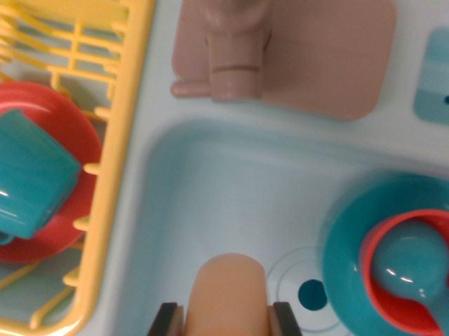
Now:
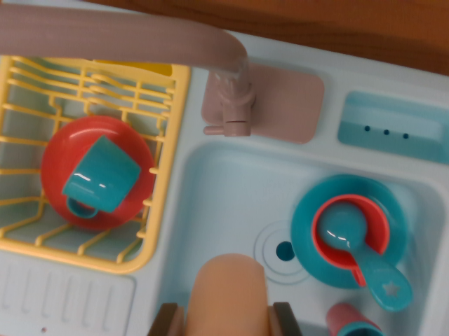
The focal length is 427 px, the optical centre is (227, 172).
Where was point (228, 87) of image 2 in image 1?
out of view
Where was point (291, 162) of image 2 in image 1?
[323, 155]
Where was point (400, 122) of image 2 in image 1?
out of view
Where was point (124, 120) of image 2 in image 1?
[56, 88]
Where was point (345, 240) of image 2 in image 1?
[416, 285]
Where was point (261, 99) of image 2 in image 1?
[281, 36]
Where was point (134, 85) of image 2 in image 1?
[71, 29]
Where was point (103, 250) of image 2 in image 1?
[13, 303]
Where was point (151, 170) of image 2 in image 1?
[87, 168]
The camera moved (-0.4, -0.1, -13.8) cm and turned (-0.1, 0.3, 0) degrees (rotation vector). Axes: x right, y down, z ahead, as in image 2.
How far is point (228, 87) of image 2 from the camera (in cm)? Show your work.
Same point in image 1: out of view, so can't triangulate
Estimated depth: about 24.9 cm
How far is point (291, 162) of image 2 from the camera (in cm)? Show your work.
Same point in image 1: (323, 155)
Lens distortion: small
With the camera's turn undone = (323, 155) rotated by (0.1, -0.3, 0) degrees = (321, 154)
Parallax in x = 321 - 291 = 30 px
Pixels from centre = 321 - 227 = 94 px
Depth = (focal length * move right - pixels from centre * move ahead) / parallax = (427 * (-0.4) - 94 * (-13.8)) / 30 = (-170.8 - (-1297.2)) / 30 = 1126.4 / 30 = 37.5 cm
